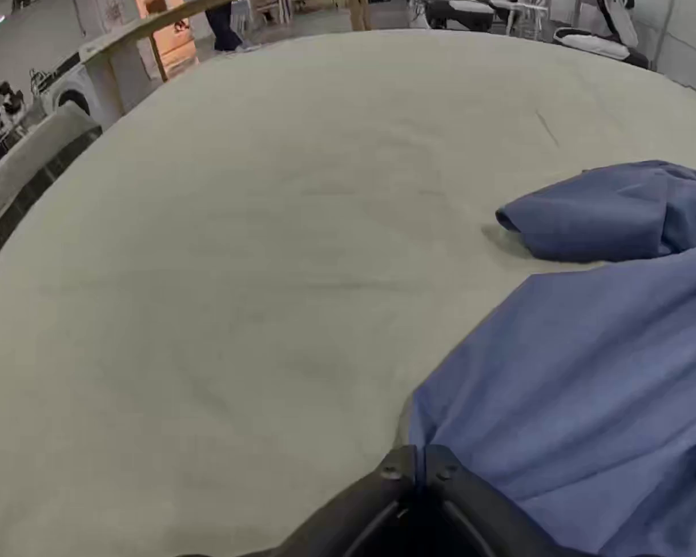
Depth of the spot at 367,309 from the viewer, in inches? About 6.6 inches.
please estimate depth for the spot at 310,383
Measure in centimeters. Roughly 14.9 centimeters.
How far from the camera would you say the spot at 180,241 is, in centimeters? Roughly 24.3 centimeters from the viewpoint.
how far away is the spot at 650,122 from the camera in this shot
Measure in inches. 11.4 inches from the camera.
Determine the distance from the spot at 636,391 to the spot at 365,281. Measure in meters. It's about 0.164 meters.
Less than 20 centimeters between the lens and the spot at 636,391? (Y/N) Y
